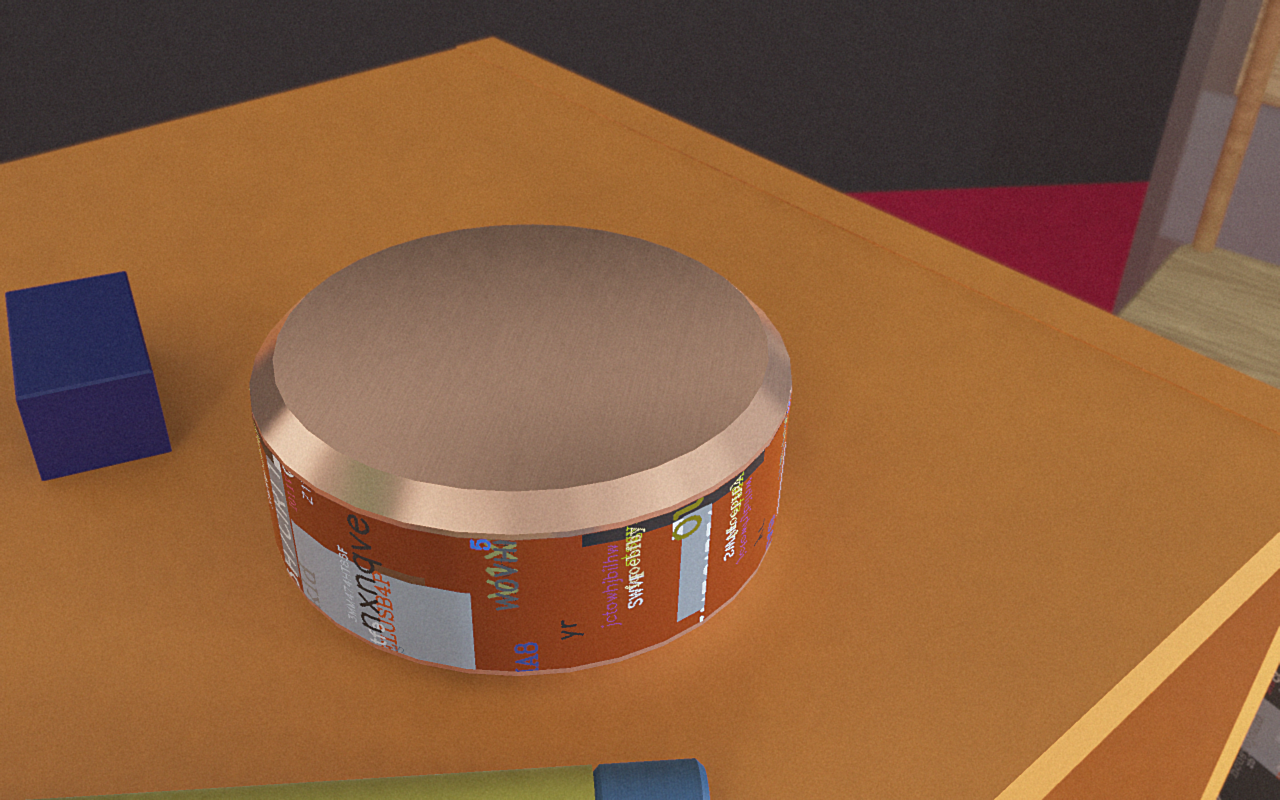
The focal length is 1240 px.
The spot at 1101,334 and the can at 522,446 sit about 151 mm from each other.
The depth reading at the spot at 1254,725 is 370 mm.
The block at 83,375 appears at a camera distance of 213 mm.
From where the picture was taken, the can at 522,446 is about 172 mm away.
